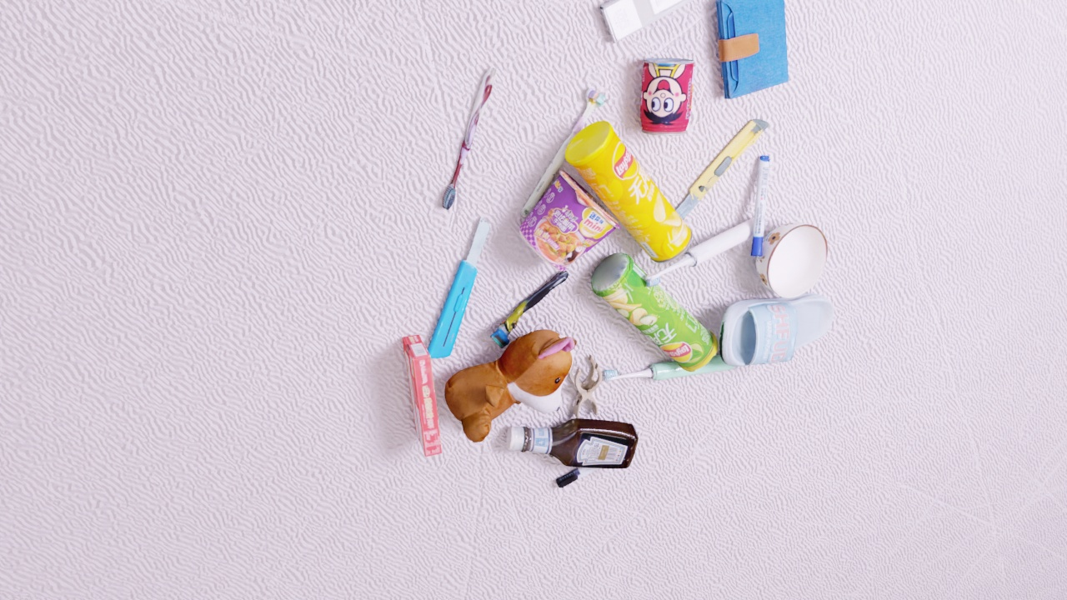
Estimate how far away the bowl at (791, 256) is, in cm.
114.5
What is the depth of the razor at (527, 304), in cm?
107.4
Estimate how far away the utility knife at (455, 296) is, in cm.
103.8
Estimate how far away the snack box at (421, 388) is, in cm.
104.4
